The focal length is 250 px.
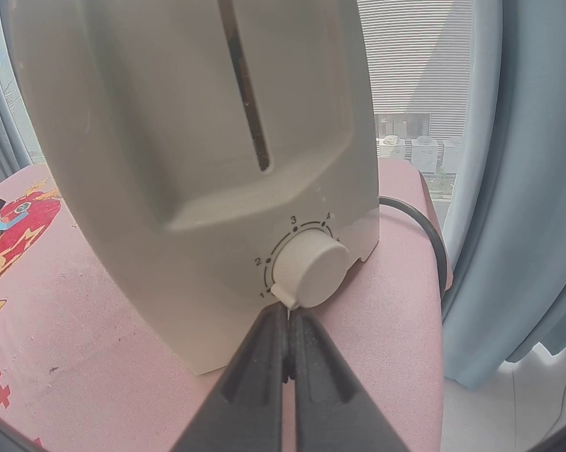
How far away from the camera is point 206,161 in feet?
0.213

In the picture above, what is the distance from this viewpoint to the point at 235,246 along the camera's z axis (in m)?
0.078

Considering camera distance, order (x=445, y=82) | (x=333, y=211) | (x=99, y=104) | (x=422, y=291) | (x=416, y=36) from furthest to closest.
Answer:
(x=445, y=82) > (x=416, y=36) > (x=422, y=291) > (x=333, y=211) > (x=99, y=104)

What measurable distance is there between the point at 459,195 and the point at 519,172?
0.111 metres

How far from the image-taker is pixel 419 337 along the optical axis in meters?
0.104

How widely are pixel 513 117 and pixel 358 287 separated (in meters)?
0.330

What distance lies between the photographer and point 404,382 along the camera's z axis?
9.1cm

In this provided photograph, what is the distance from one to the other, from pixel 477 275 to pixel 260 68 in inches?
20.57

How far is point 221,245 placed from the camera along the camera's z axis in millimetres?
75

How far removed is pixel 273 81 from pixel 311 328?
80 millimetres

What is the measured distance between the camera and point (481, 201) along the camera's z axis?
34.2cm

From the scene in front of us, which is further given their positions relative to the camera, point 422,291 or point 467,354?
point 467,354

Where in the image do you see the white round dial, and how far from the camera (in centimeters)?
[306,270], 8.4 centimeters

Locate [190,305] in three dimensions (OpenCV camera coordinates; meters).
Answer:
(-0.031, 0.027, 0.081)

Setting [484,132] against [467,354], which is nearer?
[484,132]

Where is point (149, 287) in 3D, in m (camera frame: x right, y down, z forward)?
(-0.039, 0.019, 0.069)

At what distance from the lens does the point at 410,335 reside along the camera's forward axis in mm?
106

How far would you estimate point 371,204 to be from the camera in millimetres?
121
